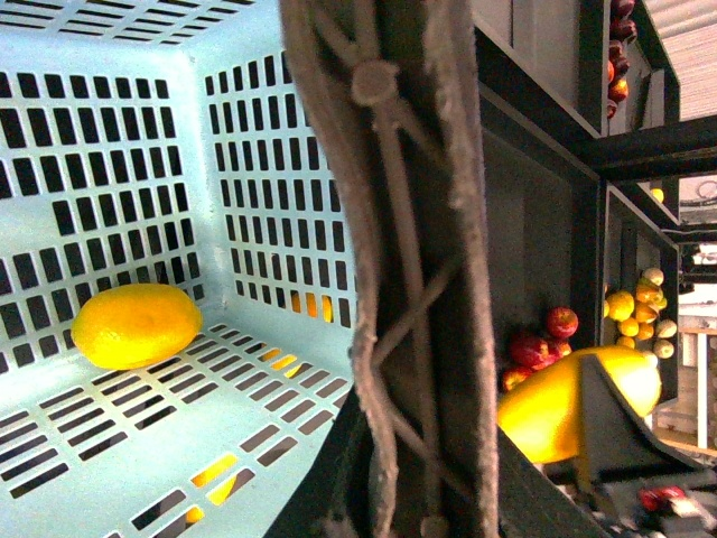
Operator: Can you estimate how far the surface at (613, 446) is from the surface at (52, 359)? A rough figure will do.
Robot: About 33cm.
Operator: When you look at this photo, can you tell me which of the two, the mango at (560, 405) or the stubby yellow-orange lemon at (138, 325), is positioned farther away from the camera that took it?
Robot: The stubby yellow-orange lemon.
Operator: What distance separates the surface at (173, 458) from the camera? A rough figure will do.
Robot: About 24cm.
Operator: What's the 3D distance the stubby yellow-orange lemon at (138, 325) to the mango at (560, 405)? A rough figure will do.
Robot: About 24cm.
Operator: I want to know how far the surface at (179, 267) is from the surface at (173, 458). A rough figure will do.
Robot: About 15cm.
